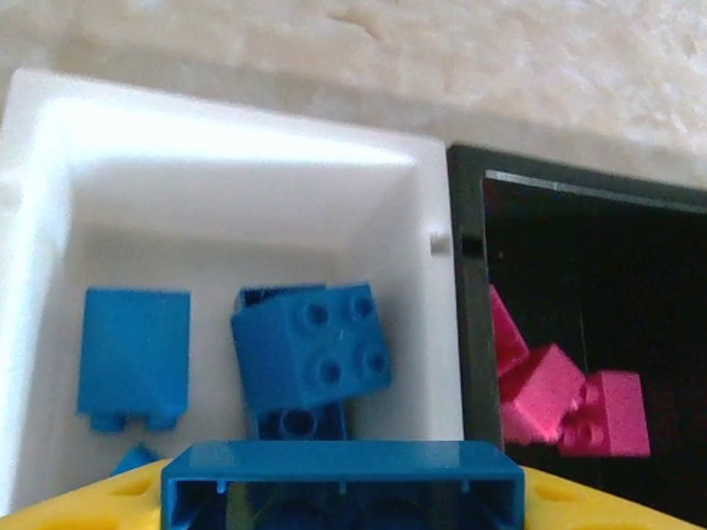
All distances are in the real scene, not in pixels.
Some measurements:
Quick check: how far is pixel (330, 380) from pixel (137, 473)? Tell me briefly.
Best guess: 0.080 m.

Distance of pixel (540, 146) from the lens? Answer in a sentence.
It's 0.298 m away.

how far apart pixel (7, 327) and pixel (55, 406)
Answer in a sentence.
They're about 0.067 m apart.

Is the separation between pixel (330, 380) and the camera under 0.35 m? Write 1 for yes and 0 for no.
1

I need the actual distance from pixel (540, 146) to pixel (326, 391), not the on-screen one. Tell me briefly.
Somewhere around 0.199 m.

